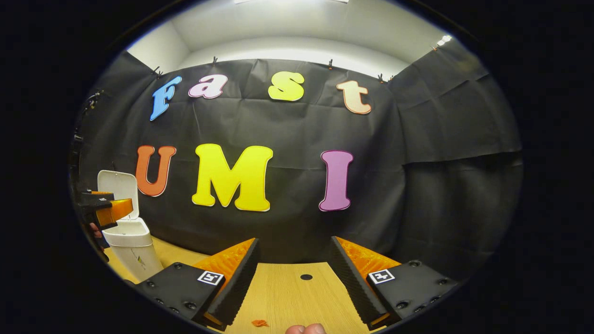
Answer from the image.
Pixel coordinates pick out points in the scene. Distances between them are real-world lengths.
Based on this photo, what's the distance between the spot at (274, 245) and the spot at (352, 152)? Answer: 61.2 cm
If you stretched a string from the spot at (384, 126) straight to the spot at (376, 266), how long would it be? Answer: 89.4 cm
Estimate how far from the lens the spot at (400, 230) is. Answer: 62.3 cm
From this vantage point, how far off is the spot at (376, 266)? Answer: 7.3 cm
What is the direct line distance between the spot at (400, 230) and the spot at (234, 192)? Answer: 86.9 cm
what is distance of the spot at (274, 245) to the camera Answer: 59.9 cm
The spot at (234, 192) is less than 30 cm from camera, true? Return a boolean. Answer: false
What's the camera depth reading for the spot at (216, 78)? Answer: 66.7 cm
